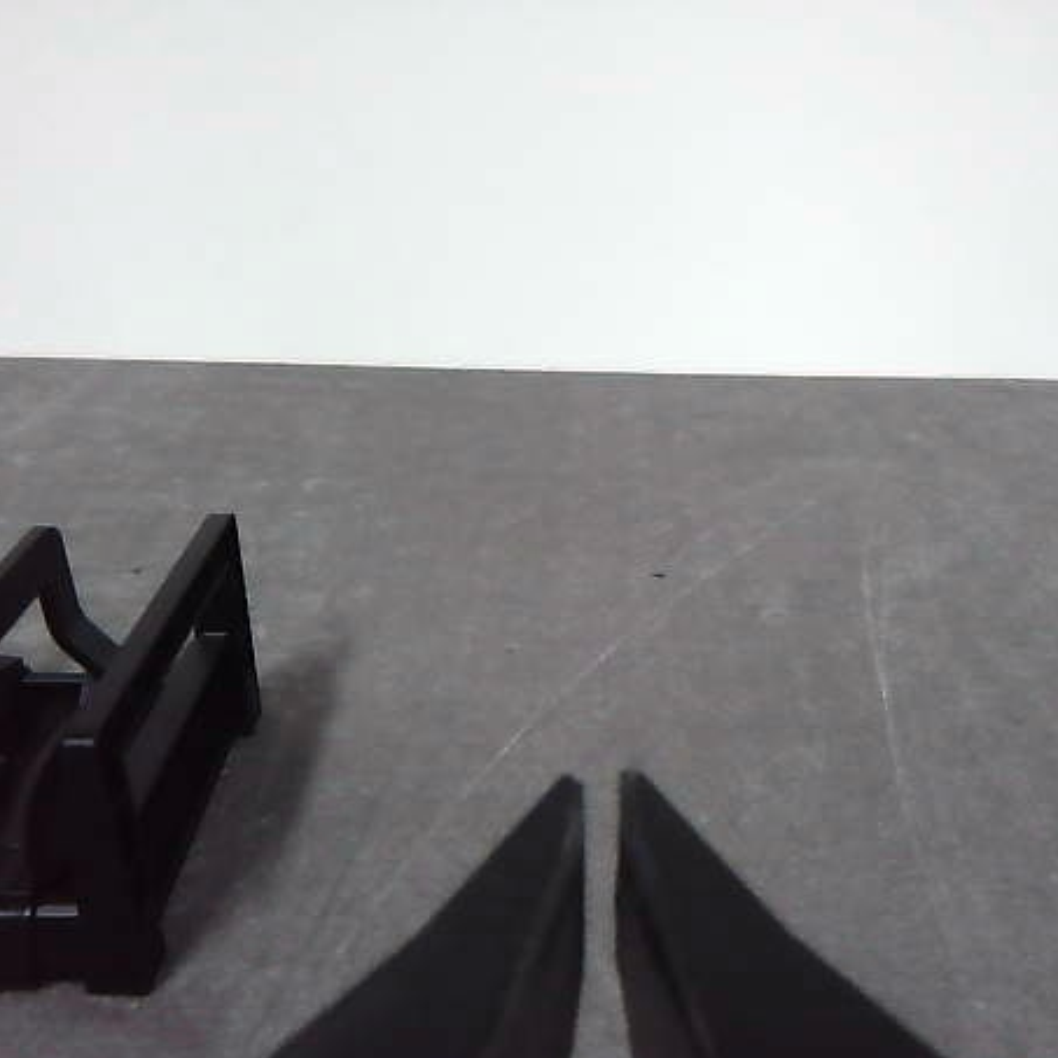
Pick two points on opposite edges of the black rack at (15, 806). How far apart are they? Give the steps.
True span ≈ 13.0 cm
Edges: (45, 529), (45, 982)
Span in pixels = 982 − 529 = 453 px
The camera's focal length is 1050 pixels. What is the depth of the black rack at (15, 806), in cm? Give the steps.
Depth = focal length × true span ÷ span in pixels = 1050 × 13.0 ÷ 453 = 30.1 cm
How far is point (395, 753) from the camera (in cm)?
35.0
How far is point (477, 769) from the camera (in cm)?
34.4
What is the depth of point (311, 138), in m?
0.65
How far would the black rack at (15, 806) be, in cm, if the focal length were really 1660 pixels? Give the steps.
Depth = focal length × true span ÷ span in pixels = 1660 × 13.0 ÷ 453 = 47.6 cm
